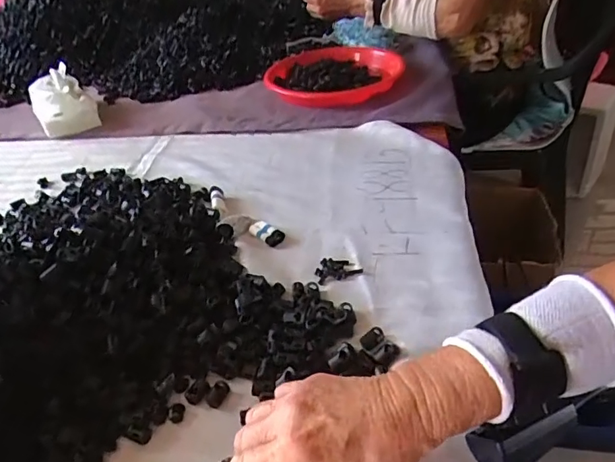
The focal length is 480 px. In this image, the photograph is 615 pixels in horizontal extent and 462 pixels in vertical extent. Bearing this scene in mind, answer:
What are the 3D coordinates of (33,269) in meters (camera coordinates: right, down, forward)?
(-0.226, 0.032, 0.399)

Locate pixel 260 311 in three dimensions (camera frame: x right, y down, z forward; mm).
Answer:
(-41, 71, 422)

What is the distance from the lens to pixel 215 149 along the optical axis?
0.713m

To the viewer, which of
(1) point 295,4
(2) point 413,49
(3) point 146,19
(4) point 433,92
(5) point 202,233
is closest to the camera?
(5) point 202,233

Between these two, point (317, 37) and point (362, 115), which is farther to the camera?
point (317, 37)

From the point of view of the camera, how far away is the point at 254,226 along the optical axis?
0.543 m

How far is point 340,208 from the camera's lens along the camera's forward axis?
554 millimetres

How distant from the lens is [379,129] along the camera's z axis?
642 millimetres

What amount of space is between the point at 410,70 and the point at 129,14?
71.0 cm

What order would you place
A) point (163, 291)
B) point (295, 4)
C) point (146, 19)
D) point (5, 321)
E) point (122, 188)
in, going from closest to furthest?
1. point (5, 321)
2. point (163, 291)
3. point (122, 188)
4. point (295, 4)
5. point (146, 19)

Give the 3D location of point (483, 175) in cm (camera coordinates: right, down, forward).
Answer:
(32.9, -10.4, 90.3)

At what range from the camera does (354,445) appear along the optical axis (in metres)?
0.263

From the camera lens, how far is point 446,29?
2.221ft

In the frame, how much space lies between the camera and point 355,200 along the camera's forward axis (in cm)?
56.3

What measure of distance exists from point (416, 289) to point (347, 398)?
0.181 meters

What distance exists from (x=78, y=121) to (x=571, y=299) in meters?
0.772

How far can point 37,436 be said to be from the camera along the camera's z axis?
0.334 metres

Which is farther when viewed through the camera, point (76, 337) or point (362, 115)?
point (362, 115)

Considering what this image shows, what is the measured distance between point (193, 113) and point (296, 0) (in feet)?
0.979

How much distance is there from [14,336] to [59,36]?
0.835 metres

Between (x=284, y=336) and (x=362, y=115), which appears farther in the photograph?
(x=362, y=115)

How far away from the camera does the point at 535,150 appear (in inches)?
33.82

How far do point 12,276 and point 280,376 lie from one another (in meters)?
0.228
